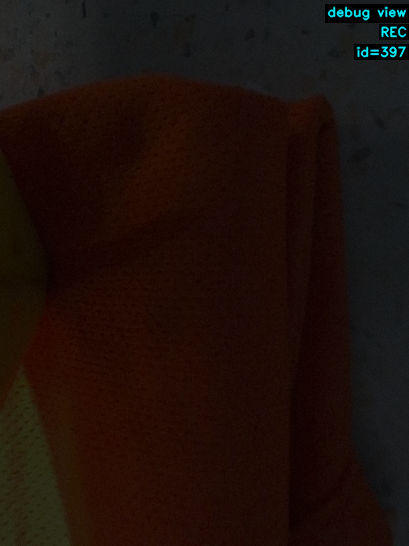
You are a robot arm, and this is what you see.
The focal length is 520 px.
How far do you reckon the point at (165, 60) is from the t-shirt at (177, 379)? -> About 56 mm apart.
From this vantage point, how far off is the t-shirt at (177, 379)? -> I'd say 74 mm.
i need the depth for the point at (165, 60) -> 91 mm or so.
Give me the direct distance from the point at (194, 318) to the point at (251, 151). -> They're about 25 mm apart.
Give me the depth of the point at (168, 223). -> It's 73 mm away.
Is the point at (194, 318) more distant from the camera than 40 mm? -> Yep
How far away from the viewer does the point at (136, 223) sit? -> The point at (136, 223) sits about 75 mm away.
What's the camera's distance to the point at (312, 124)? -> Its depth is about 79 mm.
